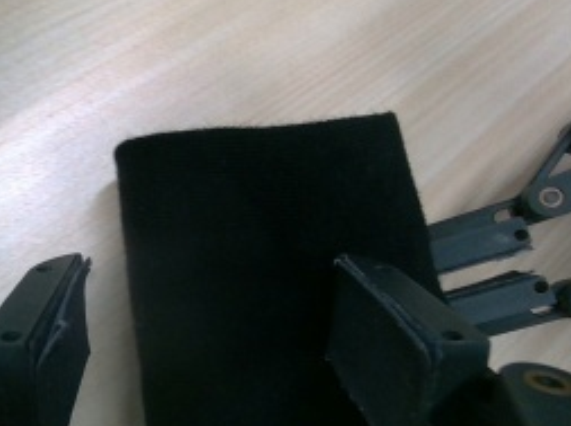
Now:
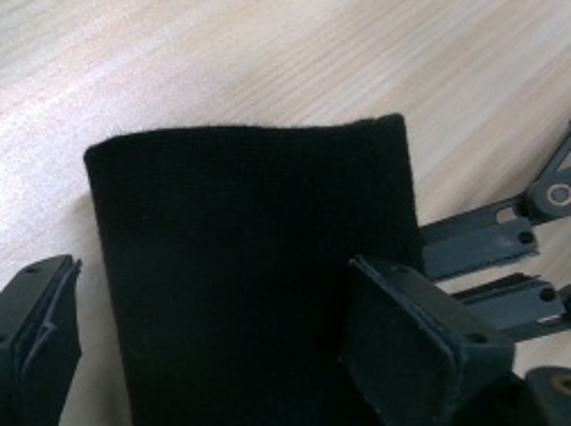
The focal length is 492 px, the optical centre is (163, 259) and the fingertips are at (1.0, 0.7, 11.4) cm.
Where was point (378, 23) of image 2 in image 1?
[388, 41]
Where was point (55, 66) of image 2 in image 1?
[101, 73]
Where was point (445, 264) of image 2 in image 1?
[449, 258]
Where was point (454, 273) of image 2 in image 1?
[456, 267]
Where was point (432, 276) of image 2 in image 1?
[436, 269]
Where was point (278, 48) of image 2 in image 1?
[299, 62]
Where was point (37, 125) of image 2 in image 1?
[85, 125]
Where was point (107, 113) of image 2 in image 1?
[146, 116]
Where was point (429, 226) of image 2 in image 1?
[434, 225]
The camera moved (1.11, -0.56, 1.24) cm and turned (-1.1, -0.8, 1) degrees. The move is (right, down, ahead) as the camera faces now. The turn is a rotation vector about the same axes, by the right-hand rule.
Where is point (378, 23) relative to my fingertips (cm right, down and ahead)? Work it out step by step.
Match in image 1: (388, 41)
Lens distortion: small, but the point shifts too little to triangulate reliably
Estimated depth ≈ 15.9 cm
Right of the camera = (x - centre x) * depth / focal length = (378 - 163) * 15.9 / 492 = 6.9 cm
Down from the camera = (y - centre y) * depth / focal length = (23 - 259) * 15.9 / 492 = -7.6 cm
Offset = (right, down, depth) - fingertips = (6.9, -7.6, 15.9) - (1.0, 0.7, 11.4) = (5.9, -8.3, 4.5) cm
Is that point where the fingertips would close? no
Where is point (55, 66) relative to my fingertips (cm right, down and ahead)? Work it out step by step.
Match in image 1: (101, 73)
Lens distortion: small
Corrected for the turn = (101, 73) rotated by (1.1, 0.8, -1) degrees = (104, 64)
Shift in x = 104 - 55 = 49 px
Pixels from centre = 104 - 163 = -59 px
Depth = (focal length * move right - pixels from centre * move ahead) / shift = (492 * 1.11 - (-59) * 1.24) / 49 = (546.12 - (-73.16)) / 49 = 619.28 / 49 = 12.6 cm
Right of the camera = (x - centre x) * depth / focal length = (55 - 163) * 12.6 / 492 = -2.8 cm
Down from the camera = (y - centre y) * depth / focal length = (66 - 259) * 12.6 / 492 = -4.9 cm
Offset = (right, down, depth) - fingertips = (-2.8, -4.9, 12.6) - (1.0, 0.7, 11.4) = (-3.8, -5.6, 1.2) cm
Is that point where the fingertips would close? no
